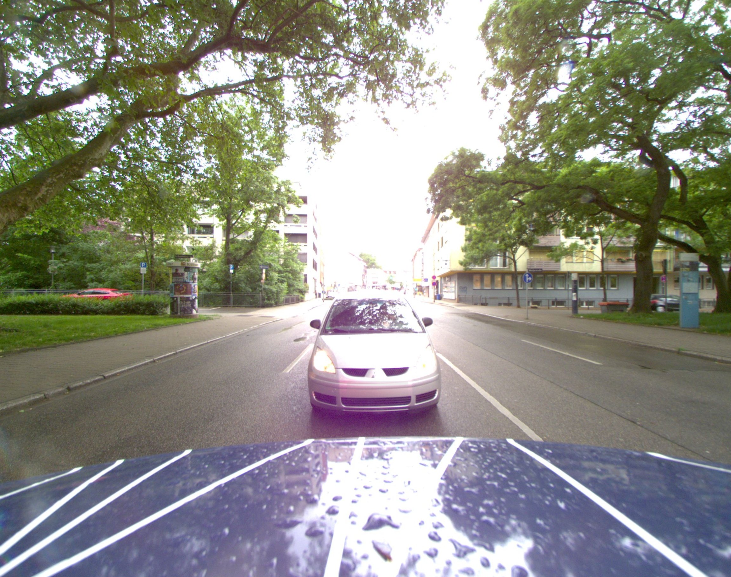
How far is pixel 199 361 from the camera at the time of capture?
7121mm

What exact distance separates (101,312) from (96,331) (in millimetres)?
9231

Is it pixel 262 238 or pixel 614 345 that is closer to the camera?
pixel 614 345

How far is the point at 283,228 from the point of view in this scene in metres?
44.7

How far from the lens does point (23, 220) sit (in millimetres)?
8236

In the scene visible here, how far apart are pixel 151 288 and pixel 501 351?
97.5 feet

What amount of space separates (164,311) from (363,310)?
1689cm

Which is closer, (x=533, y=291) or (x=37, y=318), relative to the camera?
(x=37, y=318)

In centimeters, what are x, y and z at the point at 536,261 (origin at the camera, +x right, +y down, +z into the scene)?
(1946, -307, 3335)

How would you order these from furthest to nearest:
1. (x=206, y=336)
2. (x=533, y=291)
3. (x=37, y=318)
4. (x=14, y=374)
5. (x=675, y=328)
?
(x=533, y=291) > (x=37, y=318) > (x=675, y=328) > (x=206, y=336) > (x=14, y=374)

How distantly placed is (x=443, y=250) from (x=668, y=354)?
106 feet

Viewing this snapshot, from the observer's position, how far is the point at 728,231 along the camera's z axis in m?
10.3

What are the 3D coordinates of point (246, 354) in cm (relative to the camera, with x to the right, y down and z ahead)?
(-321, 179, 775)

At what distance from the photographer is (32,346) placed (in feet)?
23.1

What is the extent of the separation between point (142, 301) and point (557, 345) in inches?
803

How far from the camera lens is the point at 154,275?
86.8ft

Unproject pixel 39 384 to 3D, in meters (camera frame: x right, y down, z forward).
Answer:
(-5.75, 1.70, 5.00)

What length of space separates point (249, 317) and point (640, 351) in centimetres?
1756

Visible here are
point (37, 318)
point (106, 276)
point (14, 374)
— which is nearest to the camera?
point (14, 374)

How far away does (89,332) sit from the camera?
9127 millimetres

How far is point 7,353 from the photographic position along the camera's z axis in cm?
644

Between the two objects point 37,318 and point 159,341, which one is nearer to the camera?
point 159,341

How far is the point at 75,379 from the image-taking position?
5.44 meters
